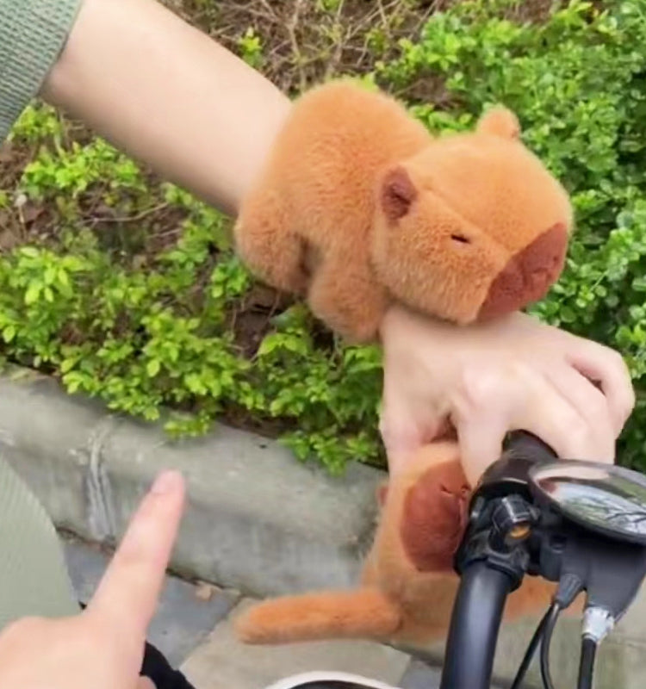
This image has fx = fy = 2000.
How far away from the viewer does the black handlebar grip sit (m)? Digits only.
0.940
